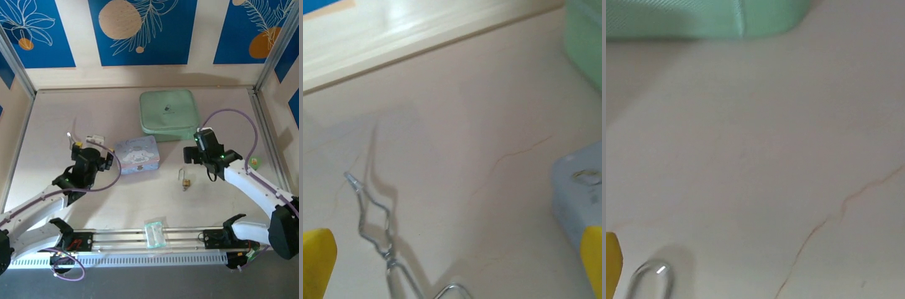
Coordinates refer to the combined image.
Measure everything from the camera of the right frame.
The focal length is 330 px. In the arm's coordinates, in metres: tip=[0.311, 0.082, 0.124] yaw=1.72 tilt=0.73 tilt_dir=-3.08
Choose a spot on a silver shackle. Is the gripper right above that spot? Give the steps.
Silver shackle: at (648, 296)
Going straight down, the gripper lands at: (770, 235)
Gap right in the picture ≈ -0.069 m
Gap up in the picture ≈ -0.034 m
Picture right, in the arm's axes = (cos(yaw), sin(yaw)) = (cos(1.72), sin(1.72)) = (-0.149, 0.989)
Picture up, in the arm's axes = (-sin(yaw), cos(yaw)) = (-0.989, -0.149)
Move = gap right * picture right + gap up * picture up = -0.069 * (-0.149, 0.989) + (-0.034) * (-0.989, -0.149) = (0.044, -0.063) m
Target = tip + move = (0.311, 0.082) + (0.044, -0.063) = (0.355, 0.019) m
Length of the move = sqrt(0.044^2 + (-0.063)^2) = 0.077 m
Lined up (within 0.02 m)? 0.077 >= 0.02, so no
